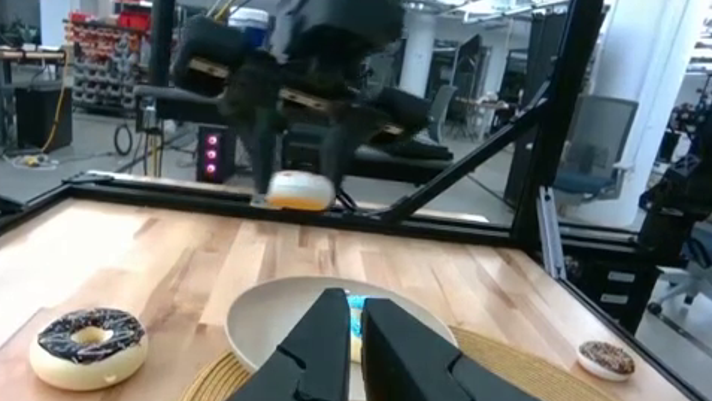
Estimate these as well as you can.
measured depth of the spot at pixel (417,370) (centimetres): 6.9
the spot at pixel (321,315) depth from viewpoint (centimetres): 8.8
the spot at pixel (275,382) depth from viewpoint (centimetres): 6.2
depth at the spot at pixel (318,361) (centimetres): 6.9
